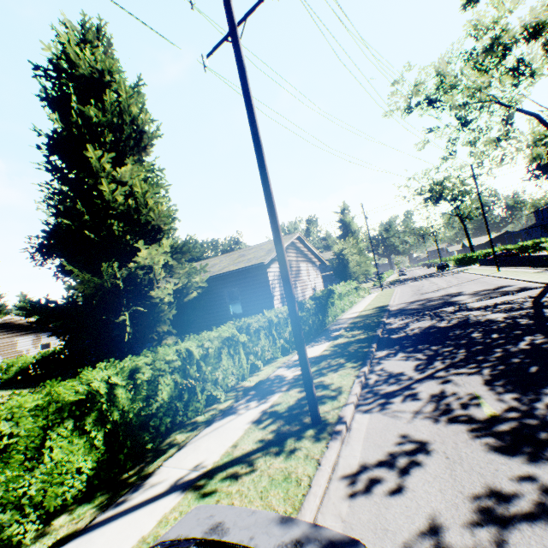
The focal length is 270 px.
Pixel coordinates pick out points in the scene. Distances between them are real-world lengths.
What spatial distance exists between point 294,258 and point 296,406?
546 inches

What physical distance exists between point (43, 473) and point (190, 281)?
35.1ft

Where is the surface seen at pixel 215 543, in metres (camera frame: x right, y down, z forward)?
(-0.42, 1.93, 1.96)

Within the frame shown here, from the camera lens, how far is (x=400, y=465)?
407 centimetres

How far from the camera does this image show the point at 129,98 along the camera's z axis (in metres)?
16.7

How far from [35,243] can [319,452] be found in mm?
41026

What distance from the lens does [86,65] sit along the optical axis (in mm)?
14180

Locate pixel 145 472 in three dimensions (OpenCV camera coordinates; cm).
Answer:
(-240, 369, 510)

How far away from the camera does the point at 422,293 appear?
82.0ft

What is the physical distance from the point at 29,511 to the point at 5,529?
44 cm

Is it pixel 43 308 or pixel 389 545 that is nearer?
pixel 389 545

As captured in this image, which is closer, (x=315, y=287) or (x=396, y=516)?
(x=396, y=516)

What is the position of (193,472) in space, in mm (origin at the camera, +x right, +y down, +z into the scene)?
(-1419, 3476, 4805)

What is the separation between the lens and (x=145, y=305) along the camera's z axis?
13609mm

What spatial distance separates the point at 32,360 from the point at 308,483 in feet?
99.2

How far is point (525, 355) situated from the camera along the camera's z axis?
694 cm

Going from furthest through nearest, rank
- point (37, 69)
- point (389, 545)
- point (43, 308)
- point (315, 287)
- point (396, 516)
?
point (315, 287), point (37, 69), point (43, 308), point (396, 516), point (389, 545)

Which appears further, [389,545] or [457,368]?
[457,368]

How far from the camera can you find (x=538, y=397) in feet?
16.5

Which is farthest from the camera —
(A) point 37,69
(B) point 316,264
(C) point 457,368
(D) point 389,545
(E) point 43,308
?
(B) point 316,264

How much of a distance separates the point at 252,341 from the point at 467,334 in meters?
7.82

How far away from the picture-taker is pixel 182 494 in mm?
4277

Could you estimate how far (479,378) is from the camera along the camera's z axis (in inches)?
246
